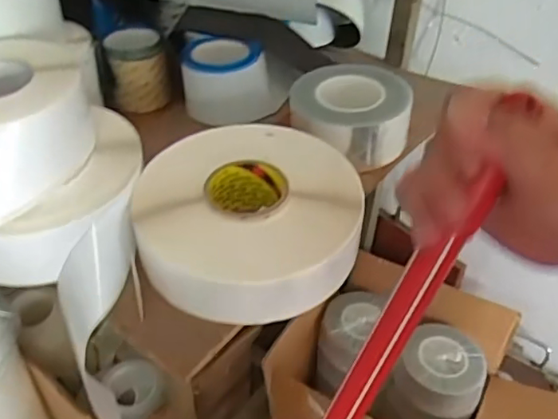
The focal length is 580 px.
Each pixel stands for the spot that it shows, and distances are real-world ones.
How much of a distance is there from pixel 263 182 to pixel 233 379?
2.081ft

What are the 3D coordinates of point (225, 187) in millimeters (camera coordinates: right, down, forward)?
(-58, -23, 623)

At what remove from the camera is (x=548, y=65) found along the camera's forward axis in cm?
84.8

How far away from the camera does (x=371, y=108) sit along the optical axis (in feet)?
2.244

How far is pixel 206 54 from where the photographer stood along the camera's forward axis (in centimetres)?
75.8

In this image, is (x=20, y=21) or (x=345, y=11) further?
(x=345, y=11)

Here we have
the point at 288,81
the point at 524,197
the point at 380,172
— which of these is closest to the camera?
the point at 524,197

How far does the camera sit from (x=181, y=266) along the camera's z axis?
50.2 centimetres

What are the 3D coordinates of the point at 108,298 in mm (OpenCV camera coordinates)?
(-188, 98, 626)

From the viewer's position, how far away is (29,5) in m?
0.649

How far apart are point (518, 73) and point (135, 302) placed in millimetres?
647

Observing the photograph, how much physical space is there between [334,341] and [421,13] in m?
0.574

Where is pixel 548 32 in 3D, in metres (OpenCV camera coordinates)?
(0.376, -0.248, 0.840)

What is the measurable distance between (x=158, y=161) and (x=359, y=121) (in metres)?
0.229

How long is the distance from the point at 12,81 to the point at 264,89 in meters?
0.321

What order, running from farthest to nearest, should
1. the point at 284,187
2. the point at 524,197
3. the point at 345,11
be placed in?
the point at 345,11 > the point at 284,187 > the point at 524,197

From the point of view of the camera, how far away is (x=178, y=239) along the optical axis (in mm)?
517

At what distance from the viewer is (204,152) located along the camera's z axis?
638 mm

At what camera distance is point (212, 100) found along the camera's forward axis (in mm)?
783

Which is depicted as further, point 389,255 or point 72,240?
point 389,255

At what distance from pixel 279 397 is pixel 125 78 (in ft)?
1.883

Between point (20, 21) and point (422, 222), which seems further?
point (20, 21)

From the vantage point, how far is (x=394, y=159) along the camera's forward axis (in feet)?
2.330
